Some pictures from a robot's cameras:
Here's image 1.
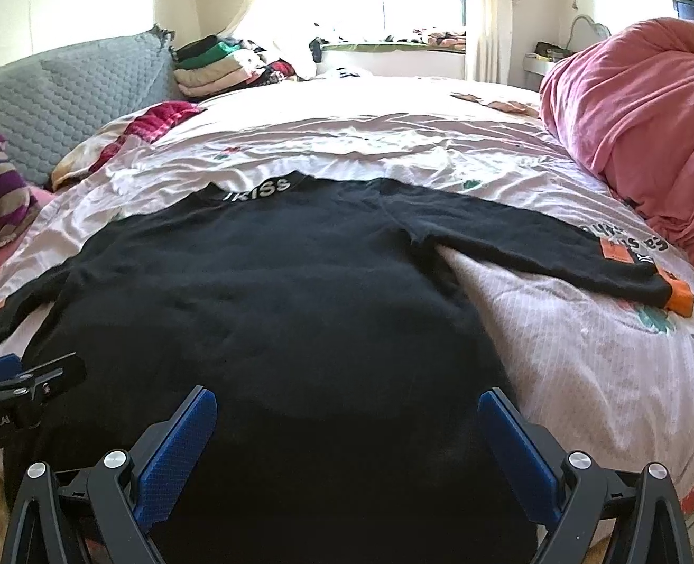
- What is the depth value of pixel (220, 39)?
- ~1501 mm
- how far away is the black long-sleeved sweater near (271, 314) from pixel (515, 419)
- ~194 mm
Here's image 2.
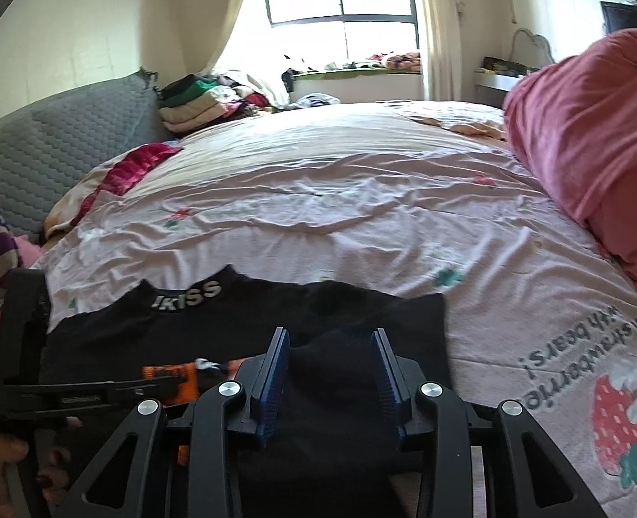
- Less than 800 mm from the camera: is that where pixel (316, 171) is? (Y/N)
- Y
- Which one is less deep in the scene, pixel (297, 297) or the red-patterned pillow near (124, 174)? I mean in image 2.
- pixel (297, 297)
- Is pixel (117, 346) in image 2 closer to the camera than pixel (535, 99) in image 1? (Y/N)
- Y
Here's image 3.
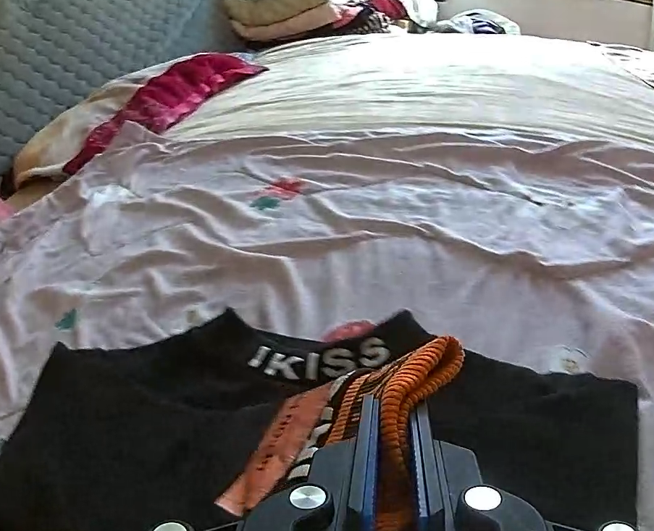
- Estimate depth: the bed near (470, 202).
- ~435 mm
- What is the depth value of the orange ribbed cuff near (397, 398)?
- ~106 mm
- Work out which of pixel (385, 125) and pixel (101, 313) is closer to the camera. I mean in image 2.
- pixel (101, 313)
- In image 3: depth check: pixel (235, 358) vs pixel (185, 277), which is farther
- pixel (185, 277)
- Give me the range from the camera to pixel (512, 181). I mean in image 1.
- ~416 mm
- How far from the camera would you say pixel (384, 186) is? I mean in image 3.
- ~491 mm
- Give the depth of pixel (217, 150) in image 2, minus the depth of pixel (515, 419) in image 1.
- 882 mm
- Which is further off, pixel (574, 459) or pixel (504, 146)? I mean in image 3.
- pixel (504, 146)
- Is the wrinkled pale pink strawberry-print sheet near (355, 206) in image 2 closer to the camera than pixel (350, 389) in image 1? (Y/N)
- N
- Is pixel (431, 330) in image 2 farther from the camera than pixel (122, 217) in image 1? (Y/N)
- N
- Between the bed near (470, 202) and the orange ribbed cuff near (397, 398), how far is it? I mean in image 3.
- ~366 mm
